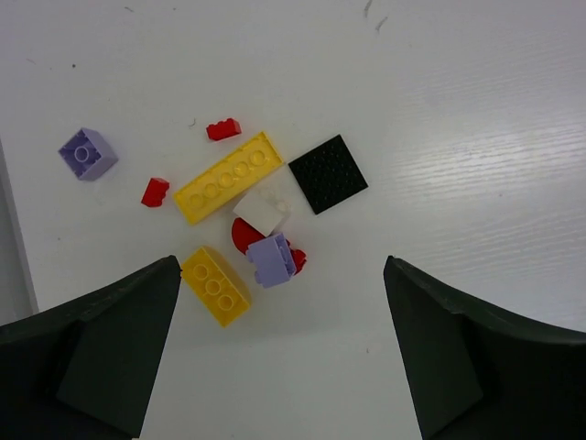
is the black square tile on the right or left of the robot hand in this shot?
Right
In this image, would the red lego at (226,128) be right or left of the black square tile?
Left
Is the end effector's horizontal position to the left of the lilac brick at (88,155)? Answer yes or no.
No
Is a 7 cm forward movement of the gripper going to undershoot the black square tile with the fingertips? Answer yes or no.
Yes
